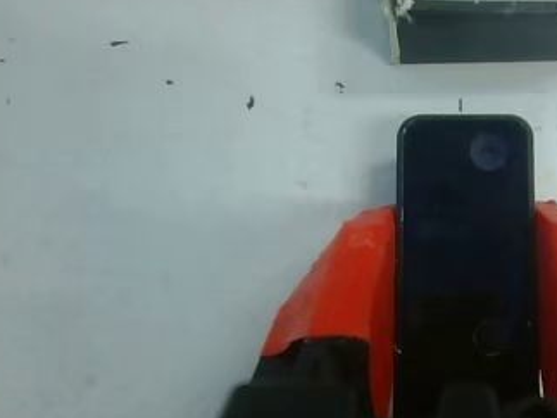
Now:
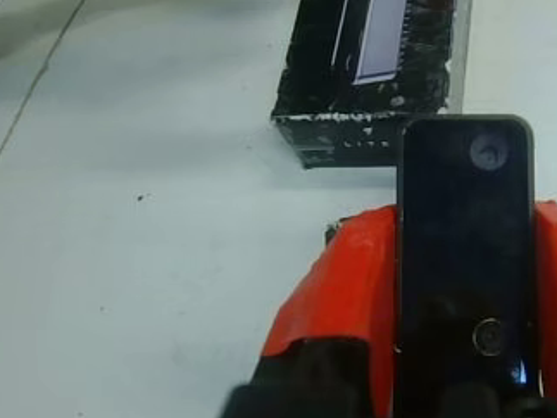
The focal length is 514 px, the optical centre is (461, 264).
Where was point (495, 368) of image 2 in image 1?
moved
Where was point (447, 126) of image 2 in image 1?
moved
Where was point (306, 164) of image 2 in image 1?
out of view
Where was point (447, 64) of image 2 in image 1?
out of view
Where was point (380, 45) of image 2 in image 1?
out of view
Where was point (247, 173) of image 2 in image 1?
out of view
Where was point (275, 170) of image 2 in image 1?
out of view
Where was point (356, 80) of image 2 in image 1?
out of view
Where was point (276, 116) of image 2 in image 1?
out of view
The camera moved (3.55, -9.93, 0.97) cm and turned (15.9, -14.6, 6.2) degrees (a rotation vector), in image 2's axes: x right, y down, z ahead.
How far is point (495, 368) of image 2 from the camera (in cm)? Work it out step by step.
In image 1: it moved, so can't triangulate
Depth ≈ 10.2 cm
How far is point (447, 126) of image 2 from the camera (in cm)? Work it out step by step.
In image 1: it moved, so can't triangulate
Depth ≈ 11.0 cm
